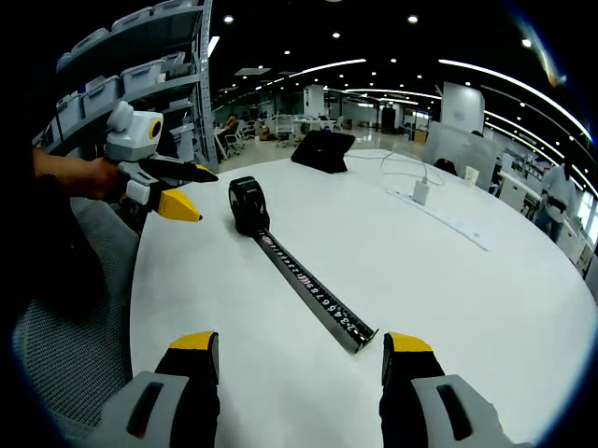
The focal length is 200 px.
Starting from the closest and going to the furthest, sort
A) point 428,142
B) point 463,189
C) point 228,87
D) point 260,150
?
1. point 463,189
2. point 428,142
3. point 260,150
4. point 228,87

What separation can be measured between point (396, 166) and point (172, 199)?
0.772m

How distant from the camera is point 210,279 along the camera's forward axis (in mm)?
241

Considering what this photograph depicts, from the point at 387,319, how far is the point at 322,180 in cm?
41.4

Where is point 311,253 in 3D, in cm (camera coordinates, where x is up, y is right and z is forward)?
(-2.3, 1.4, 28.2)

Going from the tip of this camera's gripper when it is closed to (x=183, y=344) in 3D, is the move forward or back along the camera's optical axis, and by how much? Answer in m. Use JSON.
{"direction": "back", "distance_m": 0.051}

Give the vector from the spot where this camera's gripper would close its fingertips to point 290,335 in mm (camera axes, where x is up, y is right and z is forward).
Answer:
(-37, -16, 56)

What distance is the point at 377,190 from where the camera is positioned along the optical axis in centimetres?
47.2

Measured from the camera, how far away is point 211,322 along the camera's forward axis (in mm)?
189

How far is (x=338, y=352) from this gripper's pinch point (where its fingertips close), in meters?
0.069

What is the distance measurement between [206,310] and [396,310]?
0.726ft

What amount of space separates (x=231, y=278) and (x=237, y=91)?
6489mm

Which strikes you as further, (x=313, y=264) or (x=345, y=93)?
(x=345, y=93)

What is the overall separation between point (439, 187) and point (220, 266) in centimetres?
67.5

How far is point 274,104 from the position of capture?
480.1 centimetres

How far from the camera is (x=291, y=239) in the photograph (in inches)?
12.21

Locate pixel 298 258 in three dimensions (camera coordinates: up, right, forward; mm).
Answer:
(-29, -4, 275)

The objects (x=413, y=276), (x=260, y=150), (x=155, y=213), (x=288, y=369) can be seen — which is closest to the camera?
(x=288, y=369)

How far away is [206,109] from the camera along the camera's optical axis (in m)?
0.799

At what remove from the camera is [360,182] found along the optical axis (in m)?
0.518

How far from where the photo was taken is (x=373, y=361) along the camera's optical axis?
15.3cm

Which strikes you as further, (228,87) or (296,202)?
(228,87)

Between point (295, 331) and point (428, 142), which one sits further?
point (428, 142)

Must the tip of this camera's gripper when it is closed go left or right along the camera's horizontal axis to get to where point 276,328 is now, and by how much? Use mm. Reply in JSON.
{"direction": "left", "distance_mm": 30}

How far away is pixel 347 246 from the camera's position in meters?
0.293

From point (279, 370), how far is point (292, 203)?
32.7 cm

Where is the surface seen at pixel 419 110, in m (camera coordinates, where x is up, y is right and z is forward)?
(3.588, 3.316, 4.010)
